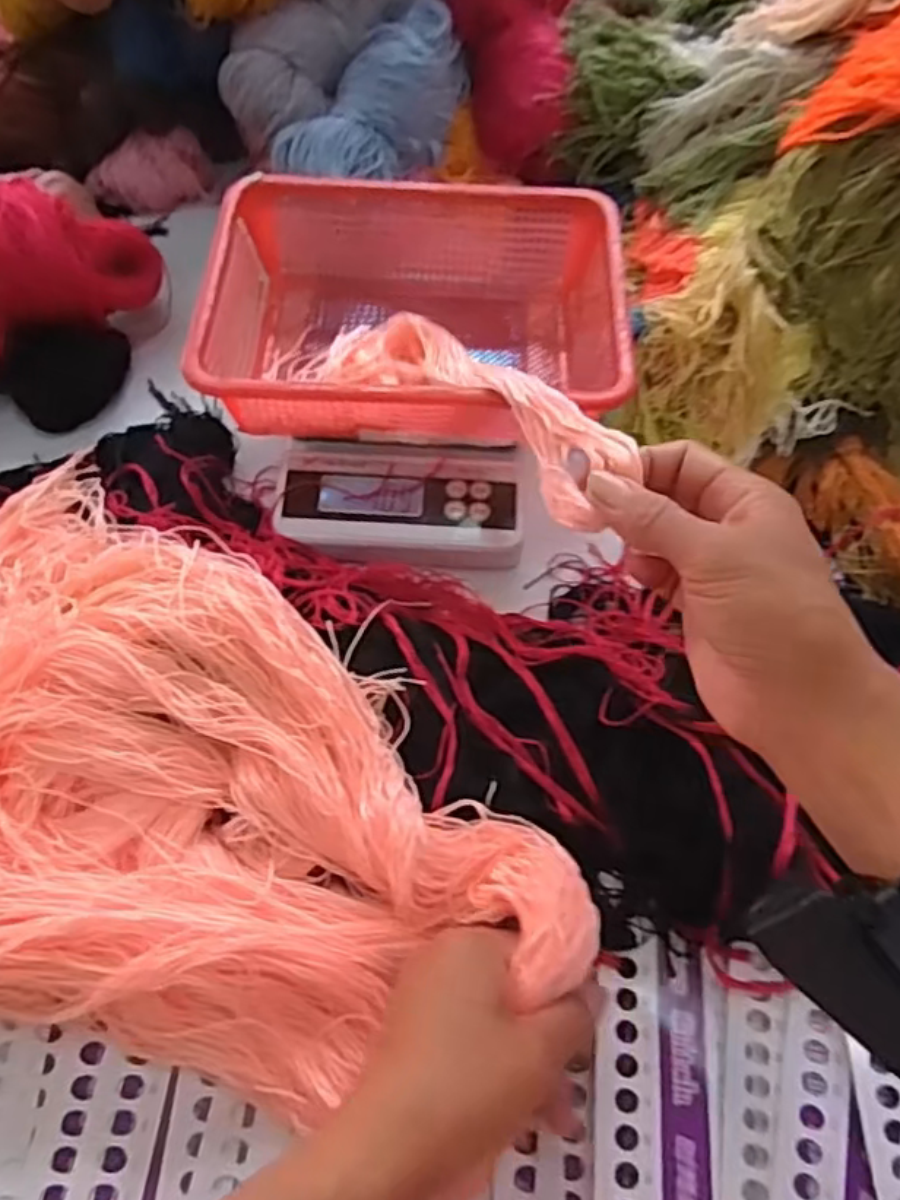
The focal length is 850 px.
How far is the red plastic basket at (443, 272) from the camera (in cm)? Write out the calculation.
Edges: (195, 304), (629, 324)
True size: about 27.5 cm
Apparent size = sqrt((629 - 195)^2 + (324 - 304)^2) = 434 px
Depth = focal length * true size / apparent size = 850 * 27.5 / 434 = 53.9 cm
